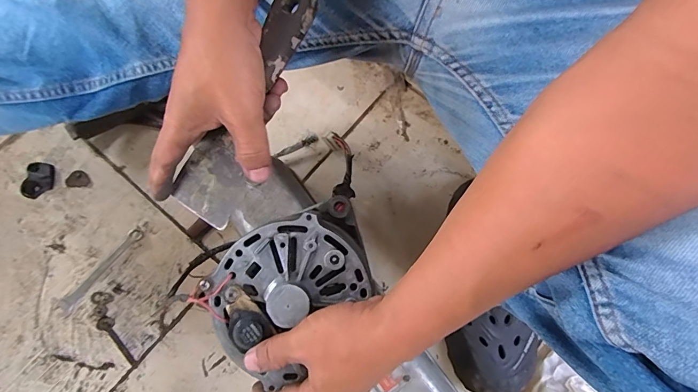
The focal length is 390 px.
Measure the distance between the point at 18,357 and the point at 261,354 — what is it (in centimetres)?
45.5

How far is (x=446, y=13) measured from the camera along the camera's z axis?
303 millimetres

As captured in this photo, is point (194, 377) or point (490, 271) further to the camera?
point (194, 377)

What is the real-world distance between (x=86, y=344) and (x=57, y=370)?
4.6 cm

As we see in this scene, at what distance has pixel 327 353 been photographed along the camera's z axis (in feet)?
0.871

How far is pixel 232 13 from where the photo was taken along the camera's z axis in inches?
9.79

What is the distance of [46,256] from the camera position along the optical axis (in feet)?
1.857

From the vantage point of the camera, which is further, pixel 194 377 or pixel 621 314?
pixel 194 377

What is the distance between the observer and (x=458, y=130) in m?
0.331

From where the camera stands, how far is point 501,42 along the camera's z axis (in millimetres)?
285

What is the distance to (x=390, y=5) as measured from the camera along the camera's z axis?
0.316 meters

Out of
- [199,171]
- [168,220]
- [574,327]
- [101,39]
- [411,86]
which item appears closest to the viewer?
[574,327]

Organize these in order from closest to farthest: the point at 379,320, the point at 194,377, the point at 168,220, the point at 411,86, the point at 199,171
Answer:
the point at 379,320 < the point at 199,171 < the point at 194,377 < the point at 168,220 < the point at 411,86

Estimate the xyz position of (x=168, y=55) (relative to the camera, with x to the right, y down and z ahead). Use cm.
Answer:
(-17.2, -13.4, 37.2)

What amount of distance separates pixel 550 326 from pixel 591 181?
180 millimetres

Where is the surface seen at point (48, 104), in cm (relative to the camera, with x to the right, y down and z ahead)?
(-30.1, -9.2, 39.0)

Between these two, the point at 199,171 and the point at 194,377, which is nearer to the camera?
the point at 199,171

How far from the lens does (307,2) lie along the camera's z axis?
0.280 metres

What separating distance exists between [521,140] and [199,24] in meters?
0.211

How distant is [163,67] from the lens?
379 mm

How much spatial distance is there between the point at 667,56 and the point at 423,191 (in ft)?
1.445

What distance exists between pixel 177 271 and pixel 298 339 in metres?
0.357

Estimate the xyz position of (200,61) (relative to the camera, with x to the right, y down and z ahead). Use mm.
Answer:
(-97, -88, 253)
